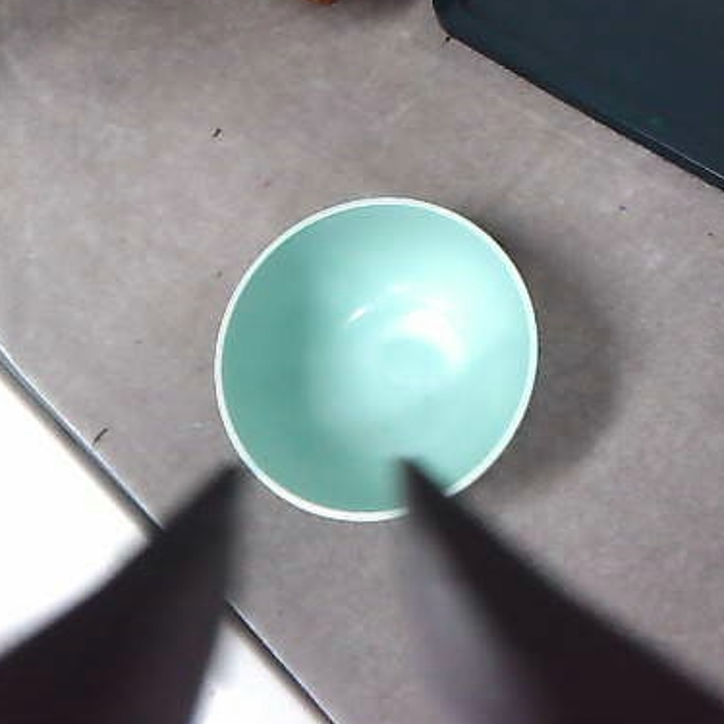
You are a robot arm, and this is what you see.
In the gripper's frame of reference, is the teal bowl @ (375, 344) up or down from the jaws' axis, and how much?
8.6 centimetres down.
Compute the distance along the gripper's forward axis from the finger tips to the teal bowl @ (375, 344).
22.7 centimetres.
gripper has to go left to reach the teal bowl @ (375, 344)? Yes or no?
No.
